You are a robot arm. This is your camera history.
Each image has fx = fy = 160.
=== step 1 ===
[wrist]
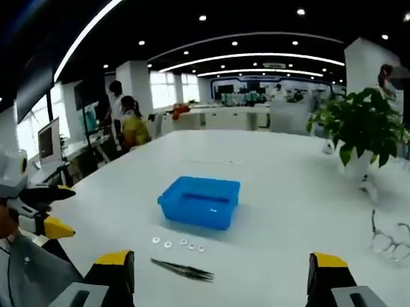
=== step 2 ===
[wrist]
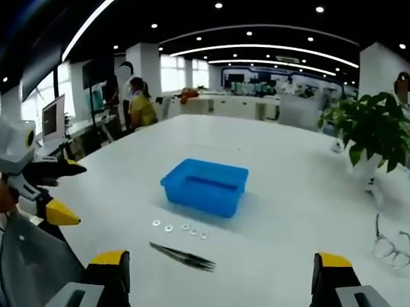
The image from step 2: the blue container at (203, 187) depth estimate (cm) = 39.0
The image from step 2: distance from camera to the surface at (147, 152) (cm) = 62.7
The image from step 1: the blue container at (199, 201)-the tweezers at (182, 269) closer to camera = tweezers
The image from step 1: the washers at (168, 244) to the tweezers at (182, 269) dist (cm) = 6.8
